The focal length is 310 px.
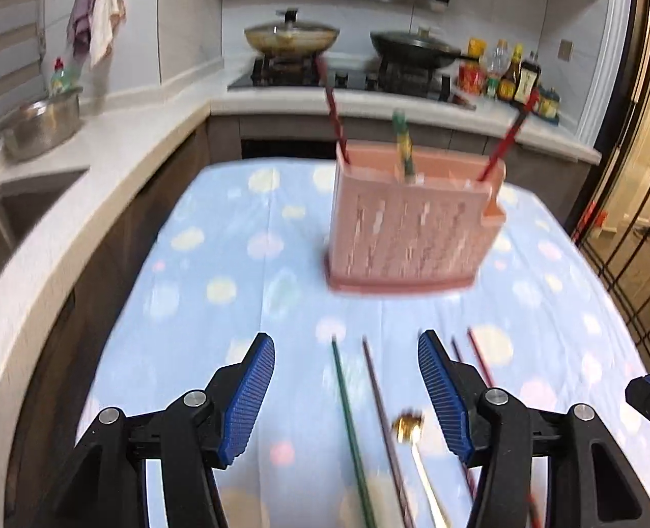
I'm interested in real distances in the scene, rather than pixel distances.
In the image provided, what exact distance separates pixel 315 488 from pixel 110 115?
3.067ft

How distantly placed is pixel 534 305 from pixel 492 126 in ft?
2.105

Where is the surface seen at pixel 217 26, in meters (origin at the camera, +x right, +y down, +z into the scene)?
(-0.450, -0.942, 0.933)

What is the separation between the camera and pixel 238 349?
27.9 centimetres

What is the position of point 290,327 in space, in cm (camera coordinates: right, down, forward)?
(-3.4, 6.2, 30.2)

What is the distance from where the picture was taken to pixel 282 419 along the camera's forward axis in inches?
9.26

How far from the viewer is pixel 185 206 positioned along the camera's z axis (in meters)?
0.436

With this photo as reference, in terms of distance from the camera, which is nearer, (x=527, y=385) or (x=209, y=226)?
(x=527, y=385)

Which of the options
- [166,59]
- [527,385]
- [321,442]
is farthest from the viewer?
[166,59]

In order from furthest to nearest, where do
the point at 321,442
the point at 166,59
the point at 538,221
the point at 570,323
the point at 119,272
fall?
1. the point at 166,59
2. the point at 538,221
3. the point at 119,272
4. the point at 570,323
5. the point at 321,442

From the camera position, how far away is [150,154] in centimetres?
46.1

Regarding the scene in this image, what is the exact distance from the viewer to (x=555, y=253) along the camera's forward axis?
42.2 centimetres

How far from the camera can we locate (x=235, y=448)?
7.2 cm

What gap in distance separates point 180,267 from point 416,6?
132.2cm

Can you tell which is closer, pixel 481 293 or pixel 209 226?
pixel 481 293

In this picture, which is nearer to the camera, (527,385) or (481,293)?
(527,385)

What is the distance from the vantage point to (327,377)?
0.876 ft

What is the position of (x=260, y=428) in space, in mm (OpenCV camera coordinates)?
(-54, 135, 228)

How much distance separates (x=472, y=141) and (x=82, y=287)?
0.963 m

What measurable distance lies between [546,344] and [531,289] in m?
0.092

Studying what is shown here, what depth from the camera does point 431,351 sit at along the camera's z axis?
105 mm

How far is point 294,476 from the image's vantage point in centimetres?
20.1

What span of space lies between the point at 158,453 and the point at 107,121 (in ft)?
2.858
